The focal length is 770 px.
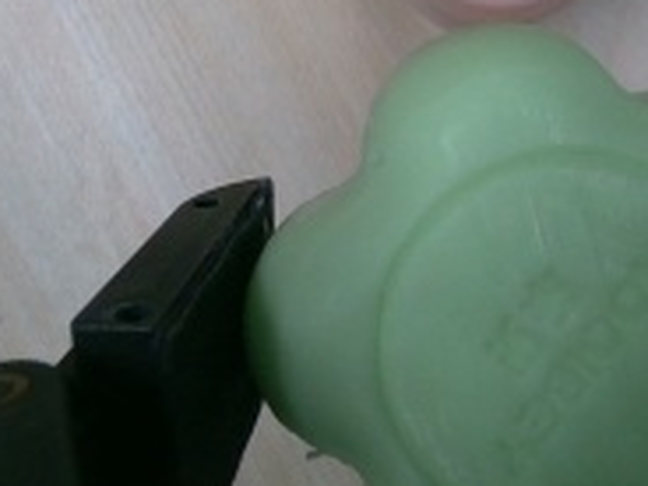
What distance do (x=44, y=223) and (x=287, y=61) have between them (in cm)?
6.6

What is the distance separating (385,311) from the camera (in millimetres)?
71

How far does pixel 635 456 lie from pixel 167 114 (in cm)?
13.4

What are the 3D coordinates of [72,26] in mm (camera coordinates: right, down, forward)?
(-55, -48, 176)

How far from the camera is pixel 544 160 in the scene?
2.58 inches

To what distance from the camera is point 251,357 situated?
3.42 inches

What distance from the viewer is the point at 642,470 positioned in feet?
0.230

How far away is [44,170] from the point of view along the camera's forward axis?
0.597 ft

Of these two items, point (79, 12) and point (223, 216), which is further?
point (79, 12)

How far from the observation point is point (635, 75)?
0.167 metres

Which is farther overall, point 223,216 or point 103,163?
point 103,163

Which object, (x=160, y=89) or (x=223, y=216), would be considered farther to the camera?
(x=160, y=89)

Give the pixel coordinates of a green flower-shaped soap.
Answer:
[544,339]

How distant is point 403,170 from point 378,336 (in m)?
0.015

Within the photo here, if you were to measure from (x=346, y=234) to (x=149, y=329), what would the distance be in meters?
0.019

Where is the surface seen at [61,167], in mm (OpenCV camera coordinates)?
(-58, -17, 182)

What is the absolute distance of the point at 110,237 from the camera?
18.3 centimetres

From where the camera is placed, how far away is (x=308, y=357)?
0.255 ft
